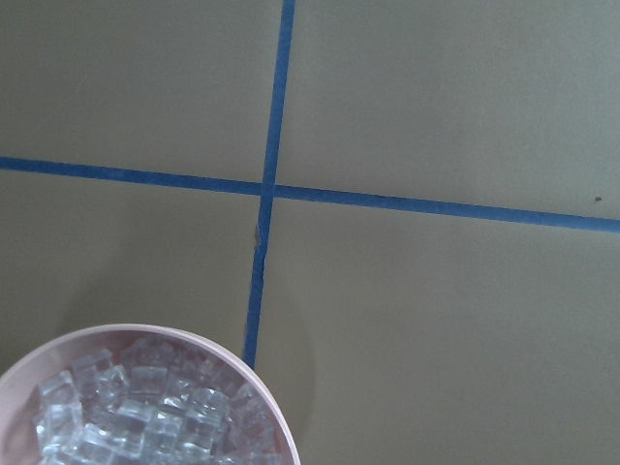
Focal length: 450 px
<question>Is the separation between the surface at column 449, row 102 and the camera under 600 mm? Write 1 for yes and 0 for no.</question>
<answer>1</answer>
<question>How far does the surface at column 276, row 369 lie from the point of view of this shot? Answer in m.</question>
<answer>0.350 m</answer>
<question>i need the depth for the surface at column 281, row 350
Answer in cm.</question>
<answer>35.0 cm</answer>
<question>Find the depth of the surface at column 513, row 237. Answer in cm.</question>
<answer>35.3 cm</answer>
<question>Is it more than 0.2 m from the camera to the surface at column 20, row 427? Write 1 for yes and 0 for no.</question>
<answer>1</answer>
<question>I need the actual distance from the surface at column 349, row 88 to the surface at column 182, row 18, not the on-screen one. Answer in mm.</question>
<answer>146 mm</answer>
